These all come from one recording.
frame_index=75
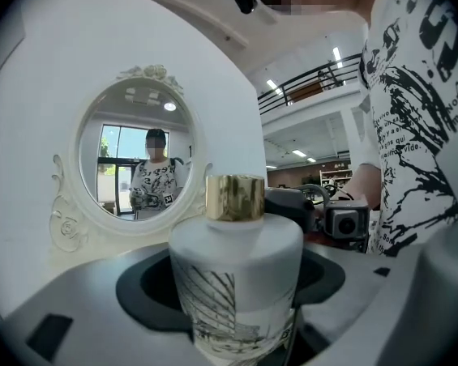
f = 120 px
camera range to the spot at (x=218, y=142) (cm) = 64.6
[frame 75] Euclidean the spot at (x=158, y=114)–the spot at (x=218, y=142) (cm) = 32.8
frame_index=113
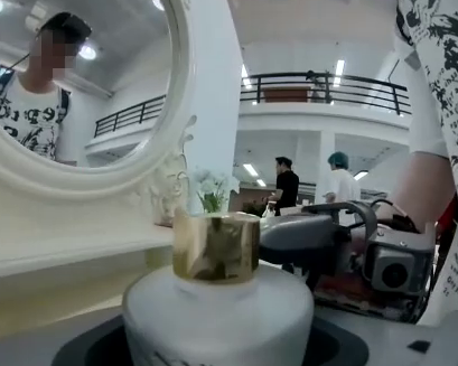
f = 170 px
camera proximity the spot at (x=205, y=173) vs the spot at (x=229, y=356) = spot at (x=229, y=356)
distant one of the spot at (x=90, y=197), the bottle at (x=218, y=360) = spot at (x=90, y=197)
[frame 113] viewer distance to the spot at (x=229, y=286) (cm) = 7.0
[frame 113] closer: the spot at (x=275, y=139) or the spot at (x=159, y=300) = spot at (x=159, y=300)
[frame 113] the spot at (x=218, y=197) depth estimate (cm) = 54.8
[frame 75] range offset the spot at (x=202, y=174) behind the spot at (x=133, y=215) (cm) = 15.5
